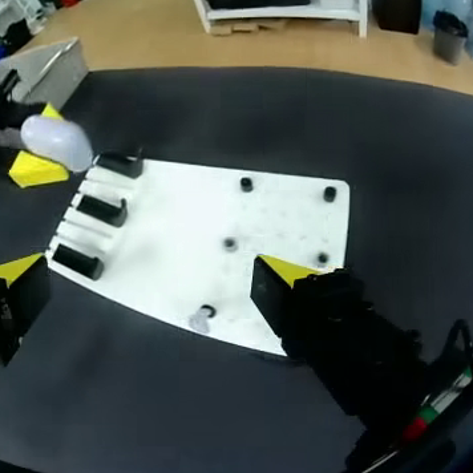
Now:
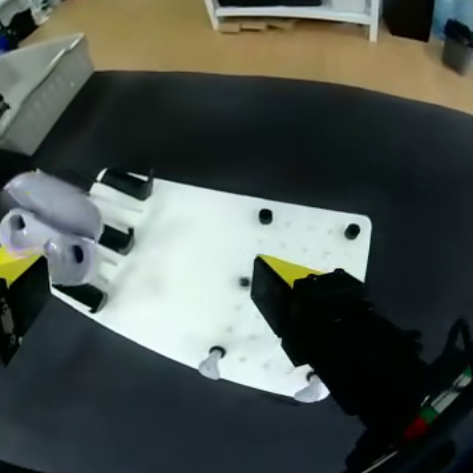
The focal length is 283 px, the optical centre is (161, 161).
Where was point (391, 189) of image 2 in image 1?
[367, 157]
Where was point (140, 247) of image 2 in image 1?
[132, 220]
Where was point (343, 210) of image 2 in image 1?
[322, 177]
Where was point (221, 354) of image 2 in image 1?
[210, 312]
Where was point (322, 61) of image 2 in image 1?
[312, 58]
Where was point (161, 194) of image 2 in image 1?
[150, 172]
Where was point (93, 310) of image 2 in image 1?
[90, 279]
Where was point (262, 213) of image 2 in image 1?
[243, 181]
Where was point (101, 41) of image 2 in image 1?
[95, 45]
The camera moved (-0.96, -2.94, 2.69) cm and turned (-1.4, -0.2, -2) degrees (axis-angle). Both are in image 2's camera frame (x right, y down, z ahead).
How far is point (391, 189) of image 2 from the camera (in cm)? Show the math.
Same point in image 1: (367, 157)
Lens distortion: too large to triangulate
Depth ≈ 20.2 cm
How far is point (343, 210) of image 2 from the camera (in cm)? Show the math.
Same point in image 1: (322, 177)
Lens distortion: too large to triangulate
Depth ≈ 21.4 cm
